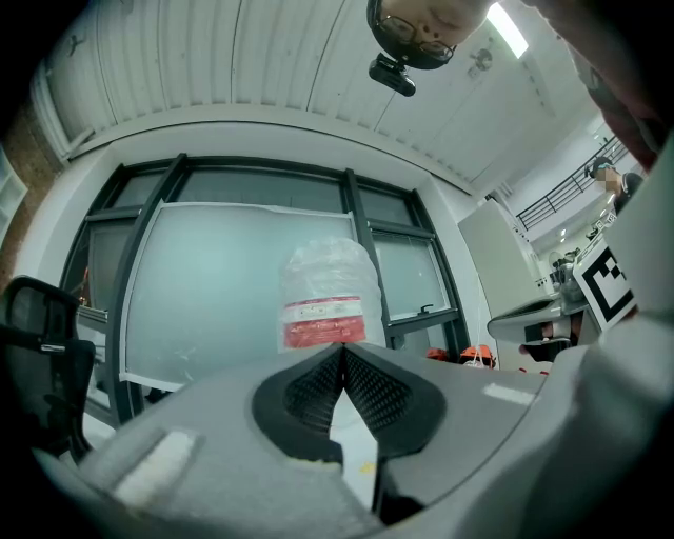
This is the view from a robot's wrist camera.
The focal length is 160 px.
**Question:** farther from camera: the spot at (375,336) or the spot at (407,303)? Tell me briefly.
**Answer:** The spot at (407,303) is more distant.

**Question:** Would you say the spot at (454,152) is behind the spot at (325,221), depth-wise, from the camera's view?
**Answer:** yes

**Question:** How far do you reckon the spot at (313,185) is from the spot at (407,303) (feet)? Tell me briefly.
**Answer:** 4.6ft

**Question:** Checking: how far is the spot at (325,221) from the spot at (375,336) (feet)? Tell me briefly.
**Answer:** Close to 3.5ft.

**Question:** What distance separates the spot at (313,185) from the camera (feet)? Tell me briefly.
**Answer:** 5.0ft or so.

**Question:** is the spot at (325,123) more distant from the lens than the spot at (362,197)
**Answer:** no

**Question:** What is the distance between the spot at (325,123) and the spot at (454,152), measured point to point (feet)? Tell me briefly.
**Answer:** Roughly 5.7ft in a straight line.

